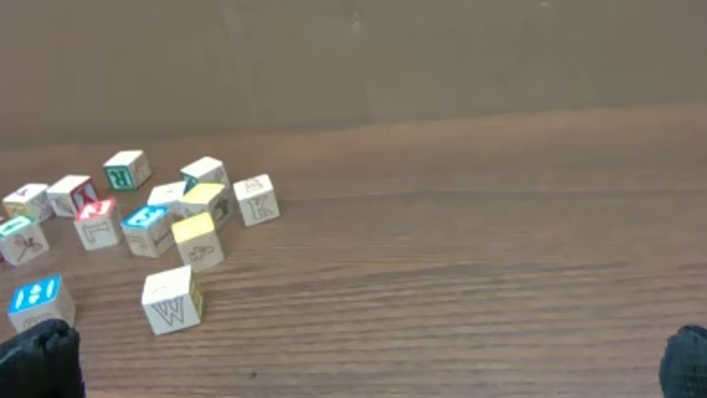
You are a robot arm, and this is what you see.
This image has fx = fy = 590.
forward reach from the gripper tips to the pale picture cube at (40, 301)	24.1 cm
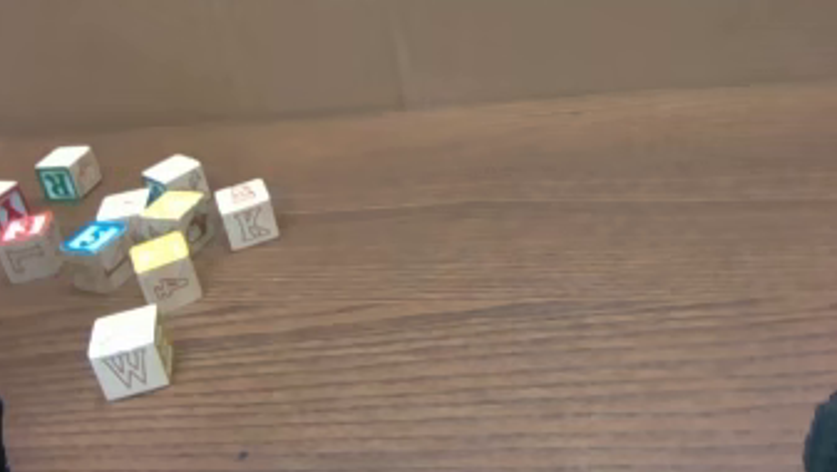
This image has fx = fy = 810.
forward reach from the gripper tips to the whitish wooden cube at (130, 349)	23.0 cm
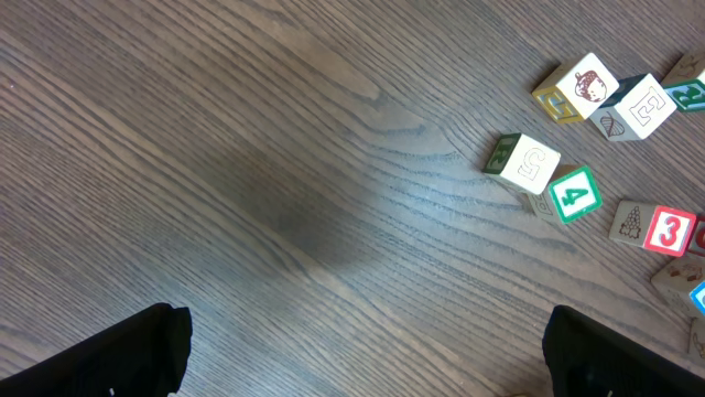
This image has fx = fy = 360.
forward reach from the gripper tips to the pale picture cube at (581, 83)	16.1 cm
